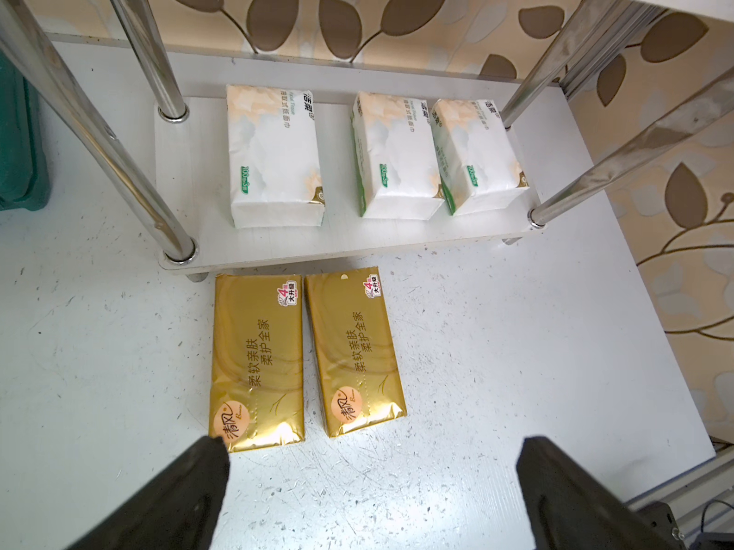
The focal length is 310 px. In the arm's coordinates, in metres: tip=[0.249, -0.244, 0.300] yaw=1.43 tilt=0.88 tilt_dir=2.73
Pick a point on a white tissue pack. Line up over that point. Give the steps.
White tissue pack: pixel (272, 137)
Spot straight below the gripper: (303, 419)
Offset right in the picture ~ -0.056 m
Offset up in the picture ~ 0.244 m
Picture right, in the arm's axes = (cos(yaw), sin(yaw)) = (cos(1.43), sin(1.43)) = (0.140, 0.990)
Picture up, in the arm's axes = (-sin(yaw), cos(yaw)) = (-0.990, 0.140)
Move = offset right * picture right + offset up * picture up = -0.056 * (0.140, 0.990) + 0.244 * (-0.990, 0.140) = (-0.249, -0.021) m
New position = tip + move = (0.249, -0.244) + (-0.249, -0.021) = (0.000, -0.265) m
Distance to move = sqrt((-0.249)**2 + (-0.021)**2) = 0.250 m
Lined up to begin with (within 0.02 m)? 0.250 >= 0.02, so no
